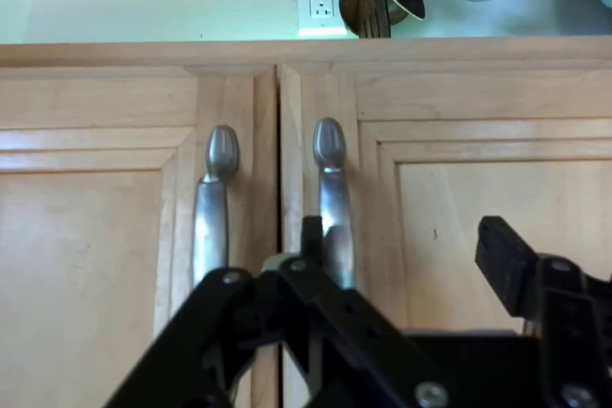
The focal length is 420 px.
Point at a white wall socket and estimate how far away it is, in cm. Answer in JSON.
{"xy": [327, 17], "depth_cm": 60.9}
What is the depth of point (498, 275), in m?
0.15
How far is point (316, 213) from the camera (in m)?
0.19
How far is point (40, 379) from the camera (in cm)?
18.6
